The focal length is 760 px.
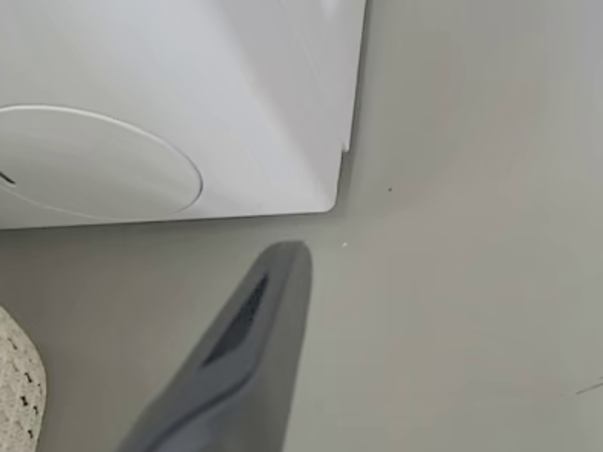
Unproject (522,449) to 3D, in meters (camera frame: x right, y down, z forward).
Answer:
(0.096, 0.098, 0.333)

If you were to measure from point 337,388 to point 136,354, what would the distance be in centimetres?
10.9

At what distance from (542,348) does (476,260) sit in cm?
5.5

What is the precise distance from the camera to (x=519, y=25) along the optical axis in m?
0.44

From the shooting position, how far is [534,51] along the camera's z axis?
42.4 centimetres

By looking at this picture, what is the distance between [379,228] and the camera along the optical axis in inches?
15.88

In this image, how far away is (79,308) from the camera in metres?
0.44

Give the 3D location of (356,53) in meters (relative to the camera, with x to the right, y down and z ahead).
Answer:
(0.030, -0.099, 0.429)

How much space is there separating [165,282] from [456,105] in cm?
18.6

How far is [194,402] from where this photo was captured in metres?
0.08

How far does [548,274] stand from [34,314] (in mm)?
274

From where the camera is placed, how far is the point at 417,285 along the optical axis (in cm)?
38.3

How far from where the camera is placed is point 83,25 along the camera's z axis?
0.879 feet

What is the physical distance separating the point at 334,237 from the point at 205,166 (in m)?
0.09

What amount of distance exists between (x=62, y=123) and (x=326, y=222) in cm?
14.5

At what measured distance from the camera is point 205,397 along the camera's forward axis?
8.2 centimetres

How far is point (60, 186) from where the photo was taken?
0.39 metres

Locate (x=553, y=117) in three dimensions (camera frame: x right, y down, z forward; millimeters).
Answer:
(137, -59, 401)
